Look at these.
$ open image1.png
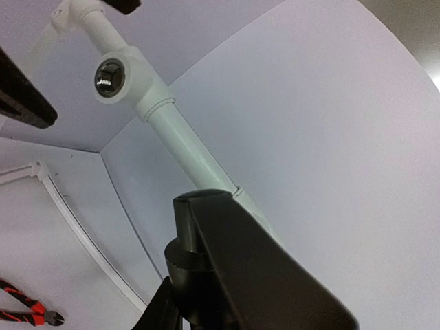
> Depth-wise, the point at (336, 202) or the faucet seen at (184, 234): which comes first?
faucet seen at (184, 234)
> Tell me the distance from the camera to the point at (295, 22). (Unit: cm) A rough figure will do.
54
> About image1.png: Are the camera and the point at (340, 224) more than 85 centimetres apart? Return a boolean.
False
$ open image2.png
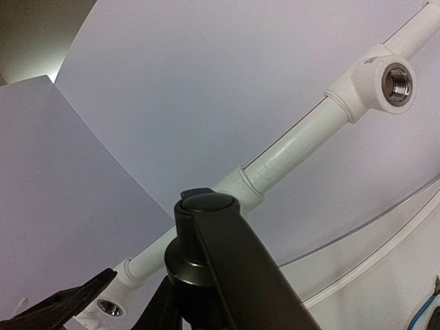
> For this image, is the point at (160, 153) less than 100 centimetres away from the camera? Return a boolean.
True
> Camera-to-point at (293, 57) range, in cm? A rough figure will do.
43
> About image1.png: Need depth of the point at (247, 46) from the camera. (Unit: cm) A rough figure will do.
58
